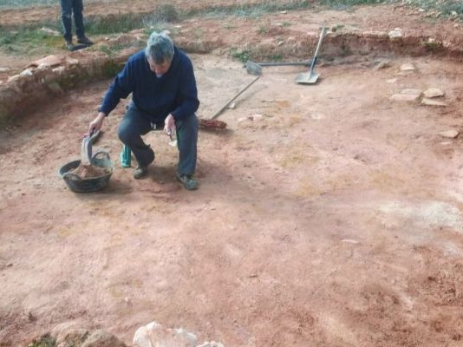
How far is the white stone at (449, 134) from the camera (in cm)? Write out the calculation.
Edges: (437, 133), (459, 133)
Real span ≈ 22.3 cm
Span in the image = 459 − 437 = 22 px
Focal length ≈ 450 px
Distance = focal length × real span ÷ span in the image = 450 × 22.3 ÷ 22 = 456.1 cm
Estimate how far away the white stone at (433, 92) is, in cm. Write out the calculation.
Edges: (422, 93), (443, 91)
Real span ≈ 26.4 cm
Span in the image = √((443 − 422)² + (93 − 91)²) = 21 px
Distance = focal length × real span ÷ span in the image = 450 × 26.4 ÷ 21 = 565.7 cm
